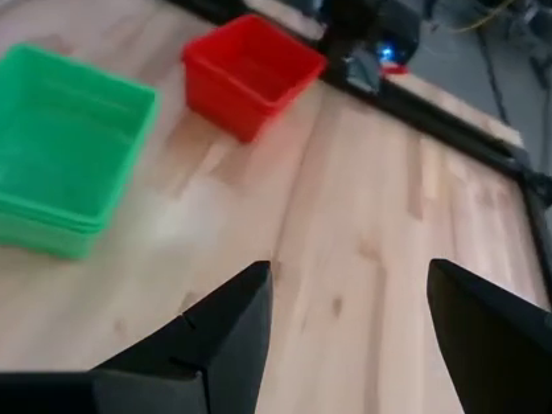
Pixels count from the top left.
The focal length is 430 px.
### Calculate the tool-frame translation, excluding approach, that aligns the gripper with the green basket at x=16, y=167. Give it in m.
Go 0.257 m to the left and 0.032 m down.

